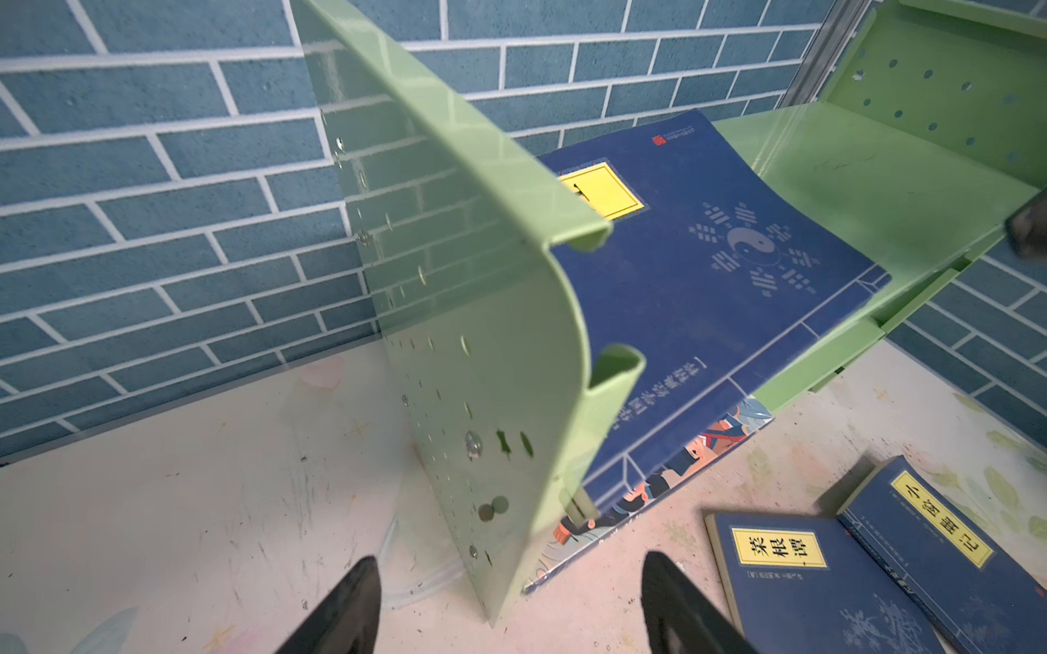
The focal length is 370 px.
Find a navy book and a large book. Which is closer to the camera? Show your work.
Navy book: pixel (812, 598), depth ≈ 35.1 cm
Large book: pixel (717, 280), depth ≈ 14.4 cm
Compare the depths: 14.4 < 35.1
Closer: large book
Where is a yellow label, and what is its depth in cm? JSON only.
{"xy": [594, 182], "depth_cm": 16.6}
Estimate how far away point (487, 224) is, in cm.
6.1
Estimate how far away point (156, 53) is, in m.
0.261
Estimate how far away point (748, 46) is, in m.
0.521
